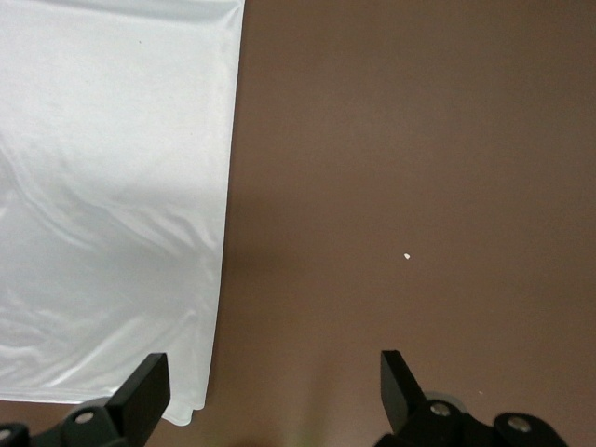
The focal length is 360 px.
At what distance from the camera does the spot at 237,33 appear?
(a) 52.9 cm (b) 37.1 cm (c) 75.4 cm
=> (a) 52.9 cm
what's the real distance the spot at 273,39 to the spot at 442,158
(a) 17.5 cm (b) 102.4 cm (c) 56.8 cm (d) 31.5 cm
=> (d) 31.5 cm
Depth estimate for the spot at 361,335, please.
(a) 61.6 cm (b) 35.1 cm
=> (a) 61.6 cm
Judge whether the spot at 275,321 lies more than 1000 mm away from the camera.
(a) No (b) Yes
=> (a) No
